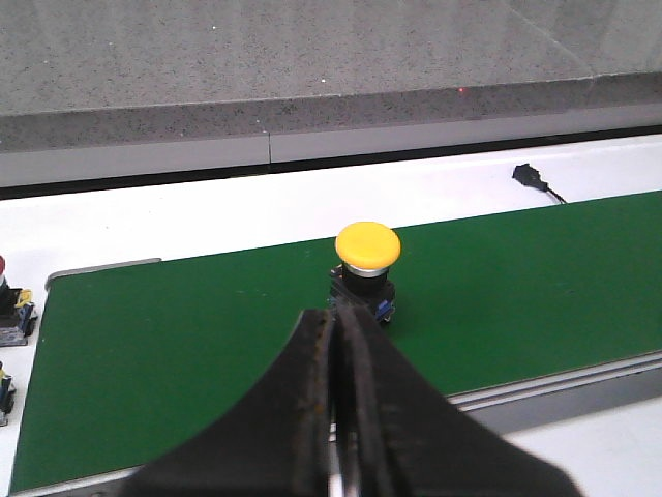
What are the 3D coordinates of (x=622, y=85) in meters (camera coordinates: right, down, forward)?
(0.340, -0.164, 0.599)

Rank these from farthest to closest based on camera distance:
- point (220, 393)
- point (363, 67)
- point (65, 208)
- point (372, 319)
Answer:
point (363, 67) > point (65, 208) > point (220, 393) > point (372, 319)

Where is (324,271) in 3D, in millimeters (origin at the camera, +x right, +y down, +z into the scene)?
(-6, 34, 378)

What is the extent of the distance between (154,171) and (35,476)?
349 mm

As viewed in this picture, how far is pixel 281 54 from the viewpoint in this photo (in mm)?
590

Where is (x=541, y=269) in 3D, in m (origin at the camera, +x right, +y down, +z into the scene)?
(0.160, 0.034, 0.389)

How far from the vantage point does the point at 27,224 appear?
0.501 metres

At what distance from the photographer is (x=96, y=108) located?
1.580 feet

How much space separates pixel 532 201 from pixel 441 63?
0.618 feet

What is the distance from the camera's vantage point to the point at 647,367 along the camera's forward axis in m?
0.348

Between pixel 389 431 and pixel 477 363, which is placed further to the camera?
pixel 477 363

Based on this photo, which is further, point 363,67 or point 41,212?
point 363,67

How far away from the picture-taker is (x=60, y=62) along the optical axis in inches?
21.47

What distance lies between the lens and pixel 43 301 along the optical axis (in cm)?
43.2

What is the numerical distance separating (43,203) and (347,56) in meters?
0.364

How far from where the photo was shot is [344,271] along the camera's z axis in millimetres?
308

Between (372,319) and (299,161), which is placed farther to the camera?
(299,161)

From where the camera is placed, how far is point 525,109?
23.27 inches

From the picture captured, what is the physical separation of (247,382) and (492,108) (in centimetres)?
42.4

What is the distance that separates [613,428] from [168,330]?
321 mm

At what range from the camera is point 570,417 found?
1.213 ft

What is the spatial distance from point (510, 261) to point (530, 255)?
0.061 feet

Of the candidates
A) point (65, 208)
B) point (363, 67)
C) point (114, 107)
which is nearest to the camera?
point (114, 107)
